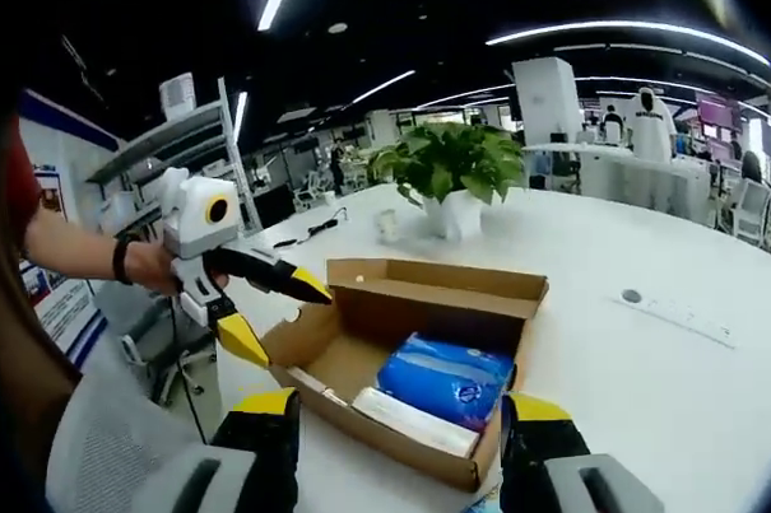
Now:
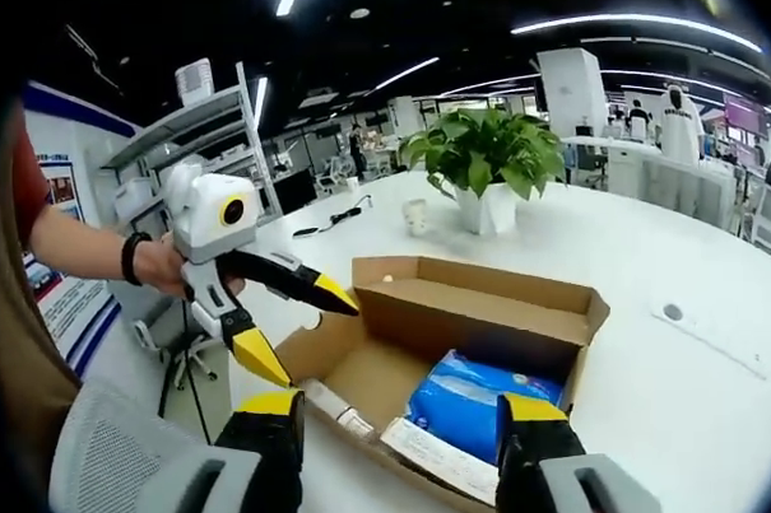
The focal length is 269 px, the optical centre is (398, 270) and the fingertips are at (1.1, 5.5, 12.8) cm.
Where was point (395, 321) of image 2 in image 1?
[366, 313]
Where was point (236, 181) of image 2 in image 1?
[221, 183]
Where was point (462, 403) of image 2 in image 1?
[424, 373]
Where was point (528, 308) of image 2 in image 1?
[484, 296]
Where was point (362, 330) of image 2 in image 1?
[337, 325]
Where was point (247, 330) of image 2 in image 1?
[231, 315]
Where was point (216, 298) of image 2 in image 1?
[202, 288]
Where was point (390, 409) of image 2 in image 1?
[361, 382]
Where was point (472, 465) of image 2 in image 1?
[432, 423]
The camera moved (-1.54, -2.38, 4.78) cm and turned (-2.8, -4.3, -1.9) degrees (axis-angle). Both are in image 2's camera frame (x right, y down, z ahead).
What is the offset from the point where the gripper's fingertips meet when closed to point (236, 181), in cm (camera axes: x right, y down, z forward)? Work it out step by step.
In image 1: (221, 183)
Lens distortion: too large to triangulate
Depth by eye ~ 18.4 cm
Right of the camera ~ -13.4 cm
Down from the camera ~ -7.4 cm
From the fingertips = (right, down, depth) - fingertips = (-13.4, -7.4, 18.4) - (1.1, 5.5, 12.8) = (-14.5, -12.9, 5.6) cm
Between the fingers? no
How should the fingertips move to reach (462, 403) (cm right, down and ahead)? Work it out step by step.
In image 1: (424, 373)
Lens distortion: too large to triangulate
Depth by eye ~ 20.5 cm
Right of the camera ~ 5.4 cm
Down from the camera ~ 11.3 cm
From the fingertips = (right, down, depth) - fingertips = (5.4, 11.3, 20.5) - (1.1, 5.5, 12.8) = (4.3, 5.8, 7.7) cm
Between the fingers? no
